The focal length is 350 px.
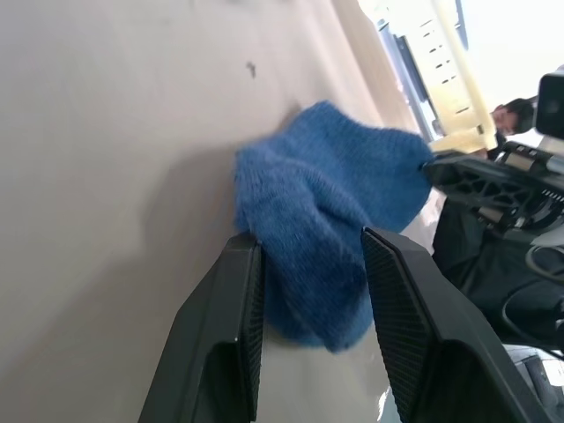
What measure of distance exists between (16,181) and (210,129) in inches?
2.50

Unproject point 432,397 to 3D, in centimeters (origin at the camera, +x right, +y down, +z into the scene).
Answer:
(2.7, 3.3, 6.2)

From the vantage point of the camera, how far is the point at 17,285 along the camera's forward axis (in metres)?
0.07

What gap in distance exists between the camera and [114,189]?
0.09 metres

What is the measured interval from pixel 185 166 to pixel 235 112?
4.3 cm

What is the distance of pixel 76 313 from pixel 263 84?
0.13 metres

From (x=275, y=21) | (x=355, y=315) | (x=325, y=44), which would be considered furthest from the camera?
(x=325, y=44)

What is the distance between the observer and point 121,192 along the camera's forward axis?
3.46 inches

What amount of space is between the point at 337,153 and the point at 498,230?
131 mm

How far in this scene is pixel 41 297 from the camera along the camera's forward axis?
0.07m

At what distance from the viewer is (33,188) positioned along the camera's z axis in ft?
0.24

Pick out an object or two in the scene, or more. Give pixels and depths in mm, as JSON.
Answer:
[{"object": "table", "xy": [107, 132], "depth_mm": 90}, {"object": "blue sock", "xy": [340, 203], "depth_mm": 107}]

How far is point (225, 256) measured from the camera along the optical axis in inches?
2.93

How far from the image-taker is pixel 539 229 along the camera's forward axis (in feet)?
0.72

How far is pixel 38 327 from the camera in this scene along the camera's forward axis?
0.218 feet

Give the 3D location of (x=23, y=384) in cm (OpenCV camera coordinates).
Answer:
(-4.7, 3.1, 6.3)

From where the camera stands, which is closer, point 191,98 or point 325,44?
point 191,98

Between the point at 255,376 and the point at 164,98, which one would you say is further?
the point at 164,98
